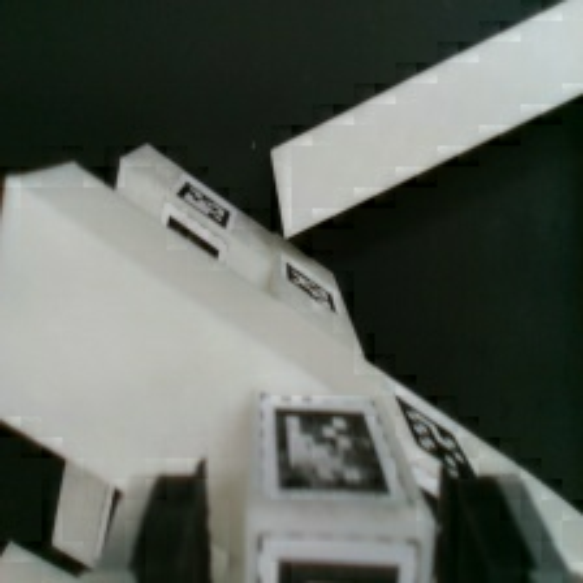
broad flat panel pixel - x=118, y=313
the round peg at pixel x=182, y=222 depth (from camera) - No round peg in view
